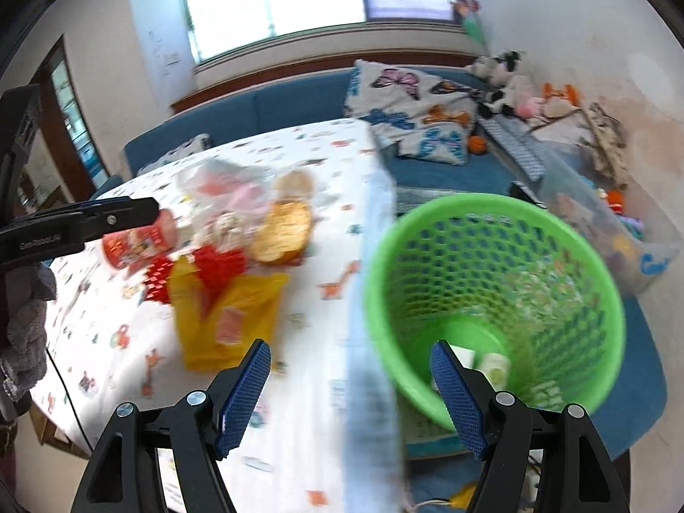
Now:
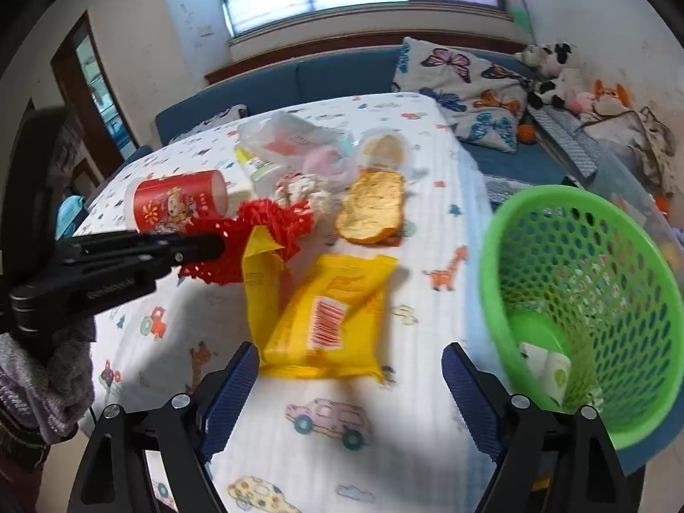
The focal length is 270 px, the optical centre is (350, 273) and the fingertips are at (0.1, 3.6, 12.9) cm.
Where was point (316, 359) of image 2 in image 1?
[222, 354]
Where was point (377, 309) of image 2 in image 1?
[272, 316]
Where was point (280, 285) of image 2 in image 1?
[201, 300]
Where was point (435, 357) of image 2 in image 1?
[319, 354]
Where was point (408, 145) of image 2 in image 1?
[315, 176]
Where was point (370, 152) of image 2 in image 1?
[281, 187]
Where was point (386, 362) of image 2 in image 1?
[281, 359]
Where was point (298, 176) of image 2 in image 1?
[222, 214]
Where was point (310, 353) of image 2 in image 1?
[218, 350]
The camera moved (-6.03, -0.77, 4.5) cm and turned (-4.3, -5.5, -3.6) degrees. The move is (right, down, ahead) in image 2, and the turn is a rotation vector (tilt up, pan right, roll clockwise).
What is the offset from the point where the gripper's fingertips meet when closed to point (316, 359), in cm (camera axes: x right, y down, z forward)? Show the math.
Same point in image 1: (222, 354)
Lens distortion: too large to triangulate
Estimated depth ≈ 14.6 cm
Right of the camera ≈ -1.9 cm
Down from the camera ≈ 4.9 cm
From the fingertips = (right, down, depth) - fingertips = (-1.9, 4.9, 14.6) - (0.1, 3.6, 12.9) = (-2.0, 1.3, 1.7) cm
Between the fingers? maybe
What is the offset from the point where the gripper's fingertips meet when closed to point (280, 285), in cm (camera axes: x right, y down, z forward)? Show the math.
Same point in image 1: (201, 300)
Lens distortion: too large to triangulate
Estimated depth ≈ 16.9 cm
Right of the camera = (x - centre x) · depth / focal length = (280 - 350) · 16.9 / 270 = -4.4 cm
Down from the camera = (y - centre y) · depth / focal length = (285 - 273) · 16.9 / 270 = 0.8 cm
From the fingertips = (right, down, depth) - fingertips = (-4.4, 0.8, 16.9) - (0.1, 3.6, 12.9) = (-4.5, -2.8, 4.0) cm
Between the fingers? no
